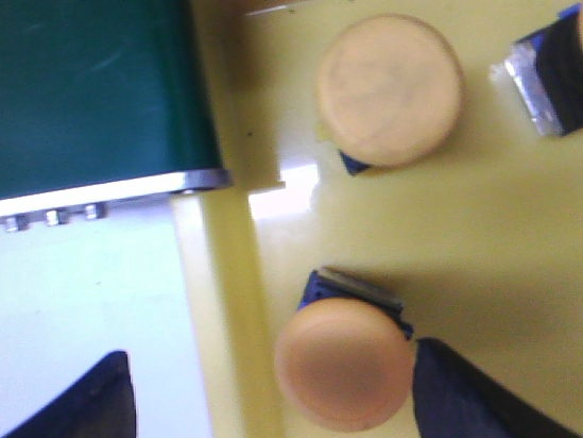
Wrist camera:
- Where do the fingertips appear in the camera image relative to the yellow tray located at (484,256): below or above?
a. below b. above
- a
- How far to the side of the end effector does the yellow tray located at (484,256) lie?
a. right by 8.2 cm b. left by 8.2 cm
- a
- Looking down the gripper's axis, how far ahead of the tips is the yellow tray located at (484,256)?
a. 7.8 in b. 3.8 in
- b
